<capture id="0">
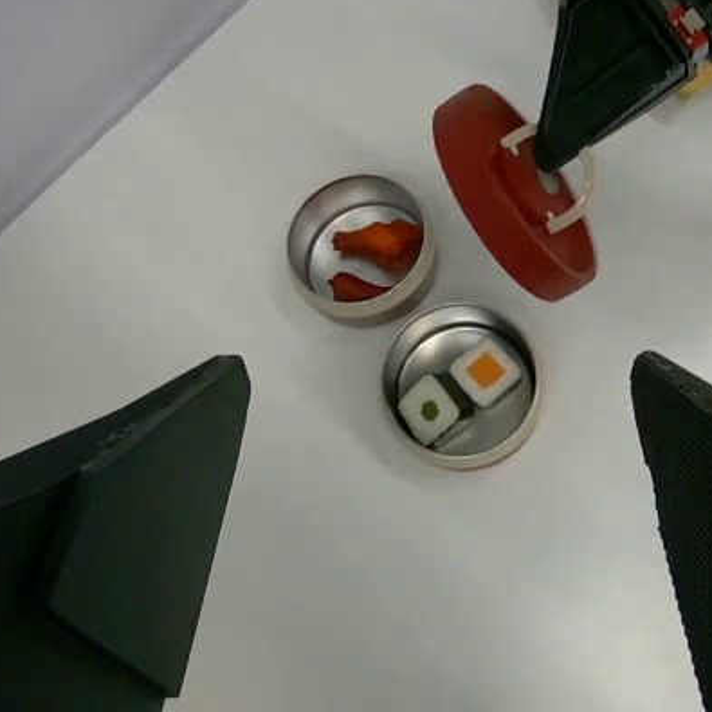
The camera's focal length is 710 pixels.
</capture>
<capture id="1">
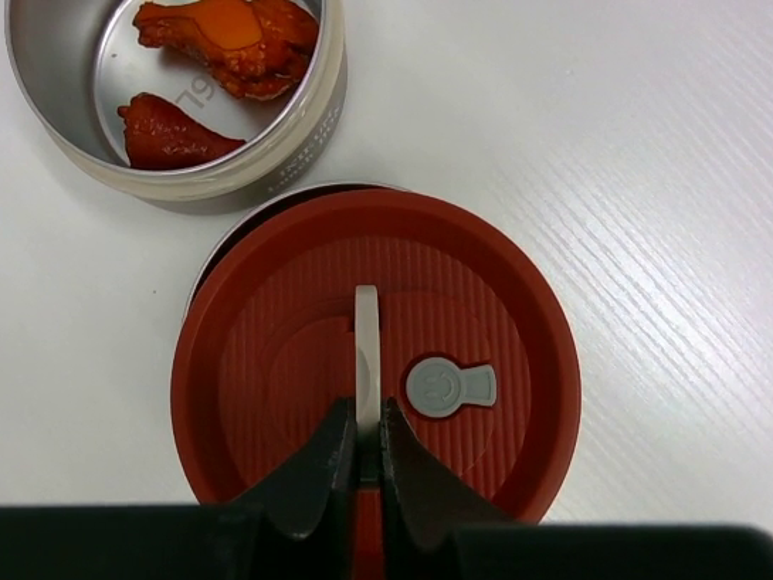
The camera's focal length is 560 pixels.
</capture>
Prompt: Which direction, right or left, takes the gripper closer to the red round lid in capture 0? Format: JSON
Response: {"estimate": "right"}

